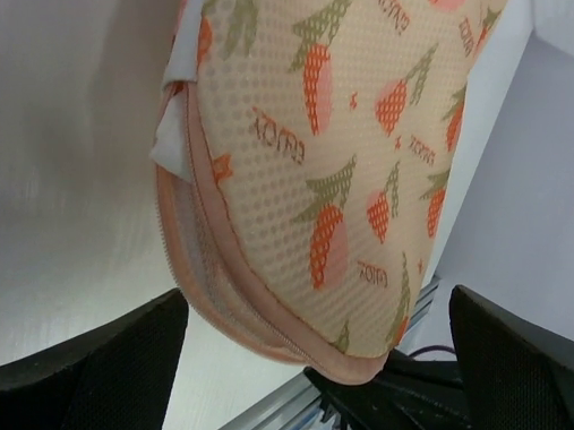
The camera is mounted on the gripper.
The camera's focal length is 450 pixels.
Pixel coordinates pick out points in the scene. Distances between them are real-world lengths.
How far are the point at [510, 301] and the point at [37, 162] from each other? Answer in a sentence.
The point at [510, 301] and the point at [37, 162] are 29.1 inches apart.
How far from the camera would you say the point at [37, 162] is? Answer in a sentence.
The distance between the camera and the point at [37, 162] comes out to 5.0 inches.
Give me the depth of the point at [76, 212]. Answer in a sentence.
The depth of the point at [76, 212] is 5.6 inches.
